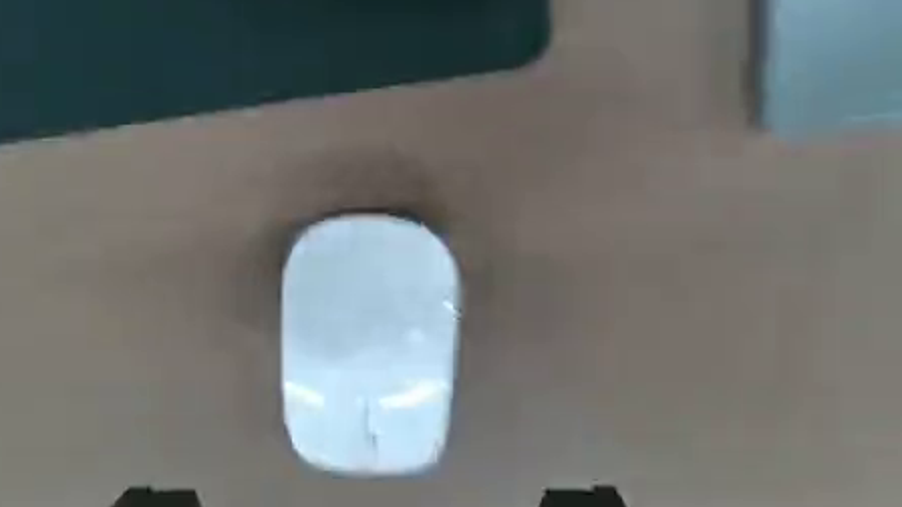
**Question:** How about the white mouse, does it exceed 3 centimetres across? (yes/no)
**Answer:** yes

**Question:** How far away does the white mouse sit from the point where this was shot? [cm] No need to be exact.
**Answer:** 25 centimetres from the camera.

